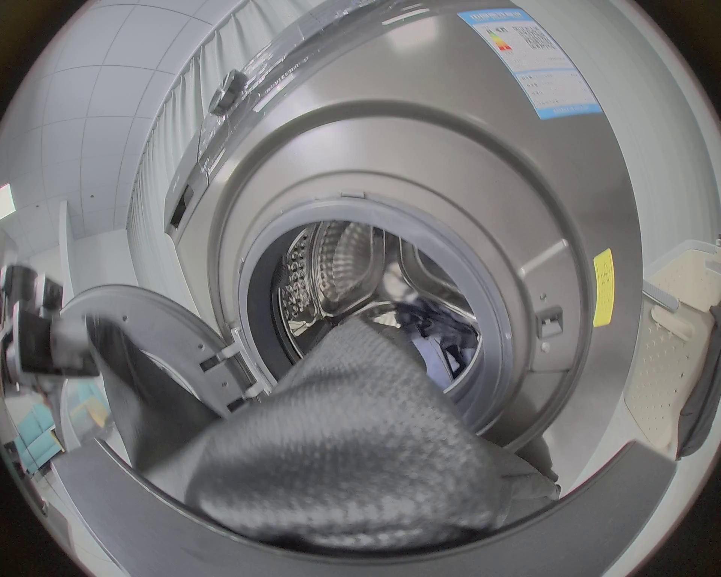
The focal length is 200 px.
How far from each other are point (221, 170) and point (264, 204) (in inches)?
3.09

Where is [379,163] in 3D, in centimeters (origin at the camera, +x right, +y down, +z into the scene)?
(1.4, -9.1, 12.7)

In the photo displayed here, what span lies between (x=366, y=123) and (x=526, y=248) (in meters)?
0.143

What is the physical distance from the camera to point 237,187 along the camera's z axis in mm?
182

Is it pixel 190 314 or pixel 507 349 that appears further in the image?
pixel 190 314

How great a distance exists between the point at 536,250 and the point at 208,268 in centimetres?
37.4

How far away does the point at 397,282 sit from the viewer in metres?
0.450

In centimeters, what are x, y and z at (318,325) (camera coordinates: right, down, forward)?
(-11.9, 10.6, 53.5)

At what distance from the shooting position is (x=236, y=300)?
242 millimetres

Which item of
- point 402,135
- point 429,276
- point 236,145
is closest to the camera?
point 402,135

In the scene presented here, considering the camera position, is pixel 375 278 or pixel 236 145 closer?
pixel 236 145

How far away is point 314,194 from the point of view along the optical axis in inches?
6.11

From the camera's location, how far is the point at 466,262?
123 mm

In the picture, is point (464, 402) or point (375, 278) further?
point (375, 278)

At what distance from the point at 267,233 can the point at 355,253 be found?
0.312 metres

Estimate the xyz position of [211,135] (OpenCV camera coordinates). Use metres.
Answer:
(-0.177, -0.181, 0.157)

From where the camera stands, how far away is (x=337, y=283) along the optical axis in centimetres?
53.6

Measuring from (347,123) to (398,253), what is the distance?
31.9 cm

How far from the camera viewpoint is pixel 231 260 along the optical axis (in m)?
0.228

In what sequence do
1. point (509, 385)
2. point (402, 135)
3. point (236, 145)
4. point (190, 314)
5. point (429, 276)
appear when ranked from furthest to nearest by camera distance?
point (429, 276) → point (190, 314) → point (236, 145) → point (509, 385) → point (402, 135)

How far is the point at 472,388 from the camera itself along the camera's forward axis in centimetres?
18.6

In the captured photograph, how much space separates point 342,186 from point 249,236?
12.9 cm

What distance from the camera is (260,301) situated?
25.7 cm
